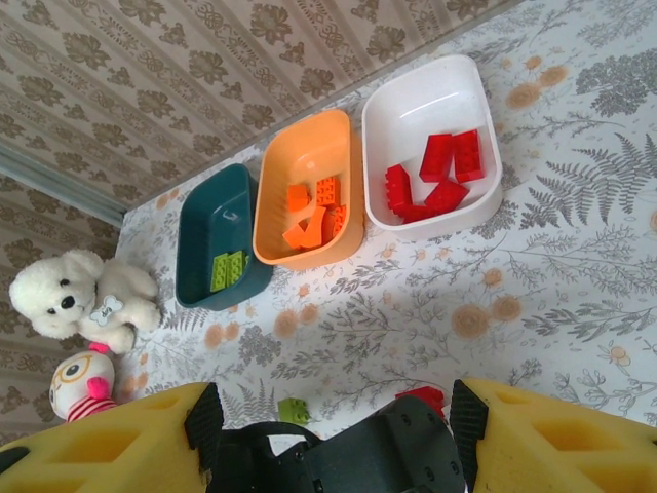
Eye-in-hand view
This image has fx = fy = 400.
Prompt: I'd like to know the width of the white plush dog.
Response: 13.6 cm, roughly.

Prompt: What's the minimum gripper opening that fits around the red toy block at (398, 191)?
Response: About 3.3 cm, judging by the image.

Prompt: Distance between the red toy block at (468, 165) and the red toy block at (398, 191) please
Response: It comes to 9.1 cm.

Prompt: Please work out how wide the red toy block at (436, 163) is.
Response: Close to 3.6 cm.

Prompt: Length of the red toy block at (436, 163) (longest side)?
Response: 6.6 cm.

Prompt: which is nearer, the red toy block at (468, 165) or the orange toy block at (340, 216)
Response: The red toy block is closer.

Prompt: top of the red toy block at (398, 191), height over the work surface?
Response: It reaches 3.4 cm.

